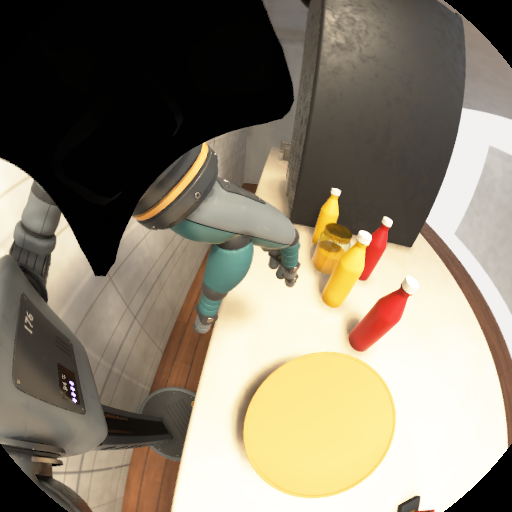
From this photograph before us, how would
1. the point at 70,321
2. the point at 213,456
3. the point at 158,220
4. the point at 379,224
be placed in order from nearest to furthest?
the point at 158,220 → the point at 213,456 → the point at 70,321 → the point at 379,224

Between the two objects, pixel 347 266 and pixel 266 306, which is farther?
pixel 266 306

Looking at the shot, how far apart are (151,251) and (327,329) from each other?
0.929 meters

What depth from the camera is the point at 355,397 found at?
8.85 inches

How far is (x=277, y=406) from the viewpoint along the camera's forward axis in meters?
0.220

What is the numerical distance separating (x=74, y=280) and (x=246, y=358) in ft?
1.972

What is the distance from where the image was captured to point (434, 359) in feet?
1.072

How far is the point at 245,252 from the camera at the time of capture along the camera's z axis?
0.390ft

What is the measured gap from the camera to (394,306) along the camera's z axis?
0.919 feet

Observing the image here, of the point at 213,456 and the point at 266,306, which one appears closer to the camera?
the point at 213,456

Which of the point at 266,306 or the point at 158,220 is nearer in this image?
the point at 158,220

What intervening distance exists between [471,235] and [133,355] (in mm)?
7423

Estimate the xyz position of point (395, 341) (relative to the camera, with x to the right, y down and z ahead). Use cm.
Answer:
(38.3, 23.5, 39.0)

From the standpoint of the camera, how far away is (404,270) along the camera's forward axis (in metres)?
0.627

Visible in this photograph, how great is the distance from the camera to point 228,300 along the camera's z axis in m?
0.472

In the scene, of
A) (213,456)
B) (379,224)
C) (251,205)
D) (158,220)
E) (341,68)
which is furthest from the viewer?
(379,224)

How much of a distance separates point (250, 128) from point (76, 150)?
3.894 m

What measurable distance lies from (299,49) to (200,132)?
4183mm

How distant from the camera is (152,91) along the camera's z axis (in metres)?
0.012

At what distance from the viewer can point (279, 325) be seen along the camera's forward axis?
1.406 ft

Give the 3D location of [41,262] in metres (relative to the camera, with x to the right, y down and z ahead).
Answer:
(-0.347, 0.011, 0.167)

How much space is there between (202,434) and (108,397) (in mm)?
735

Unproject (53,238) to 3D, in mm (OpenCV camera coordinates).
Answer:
(-348, -30, 194)
